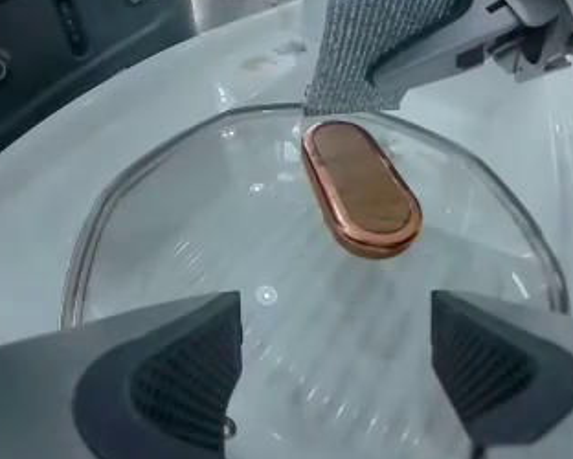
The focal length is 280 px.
> Point (274, 224) from the knob at (362, 188), distance (inches)?
5
> Looking at this photo, what's the depth of point (259, 98) (inches)?
10
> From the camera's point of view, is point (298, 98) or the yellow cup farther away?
no yellow cup in view
> Can you tell how far point (254, 395) is from the camera (inches)?
6
